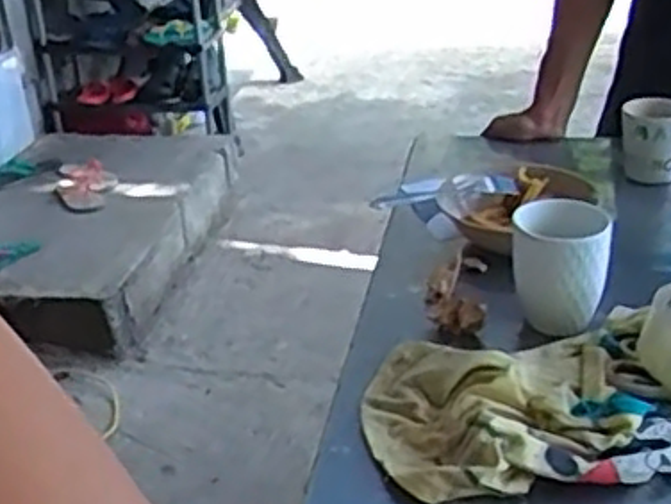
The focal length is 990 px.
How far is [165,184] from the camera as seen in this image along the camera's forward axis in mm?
2811

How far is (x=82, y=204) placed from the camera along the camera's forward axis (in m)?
2.781

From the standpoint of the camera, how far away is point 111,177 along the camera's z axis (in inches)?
112.49

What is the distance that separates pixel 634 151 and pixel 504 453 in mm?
612

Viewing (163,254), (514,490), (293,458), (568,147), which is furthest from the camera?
(163,254)

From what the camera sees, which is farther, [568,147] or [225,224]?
[225,224]

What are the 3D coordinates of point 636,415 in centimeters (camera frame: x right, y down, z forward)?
(21.7, 11.8, 72.7)

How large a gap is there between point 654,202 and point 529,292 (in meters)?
0.349

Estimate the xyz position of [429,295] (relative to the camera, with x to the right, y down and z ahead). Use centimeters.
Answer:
(9.2, 4.3, 97.5)

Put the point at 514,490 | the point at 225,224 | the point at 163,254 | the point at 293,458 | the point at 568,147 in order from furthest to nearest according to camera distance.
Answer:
the point at 225,224
the point at 163,254
the point at 293,458
the point at 568,147
the point at 514,490

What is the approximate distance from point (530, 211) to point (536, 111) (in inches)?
17.04

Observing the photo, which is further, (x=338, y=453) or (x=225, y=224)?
(x=225, y=224)

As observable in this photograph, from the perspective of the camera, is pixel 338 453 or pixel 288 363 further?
pixel 288 363

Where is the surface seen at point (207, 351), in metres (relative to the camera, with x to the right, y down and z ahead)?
(-0.297, 0.230, 2.309)

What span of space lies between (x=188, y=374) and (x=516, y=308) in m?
1.419

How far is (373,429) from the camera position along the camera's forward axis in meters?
0.786

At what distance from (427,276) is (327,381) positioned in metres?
1.201

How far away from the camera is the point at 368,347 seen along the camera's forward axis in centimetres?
91.0

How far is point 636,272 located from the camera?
46.36 inches

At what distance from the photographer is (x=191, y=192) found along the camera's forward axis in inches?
109.70

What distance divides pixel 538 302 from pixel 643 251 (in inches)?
12.29

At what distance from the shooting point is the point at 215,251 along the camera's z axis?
9.328ft

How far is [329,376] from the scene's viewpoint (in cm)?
218.7
